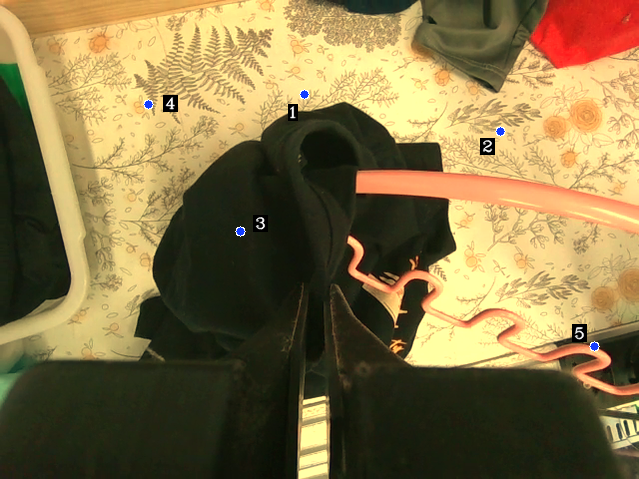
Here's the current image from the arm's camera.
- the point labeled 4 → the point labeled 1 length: 16.7cm
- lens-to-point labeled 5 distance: 42.5cm
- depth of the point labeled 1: 42.3cm
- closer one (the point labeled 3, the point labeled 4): the point labeled 3
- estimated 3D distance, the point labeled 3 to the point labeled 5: 44.6cm
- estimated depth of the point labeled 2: 43.7cm
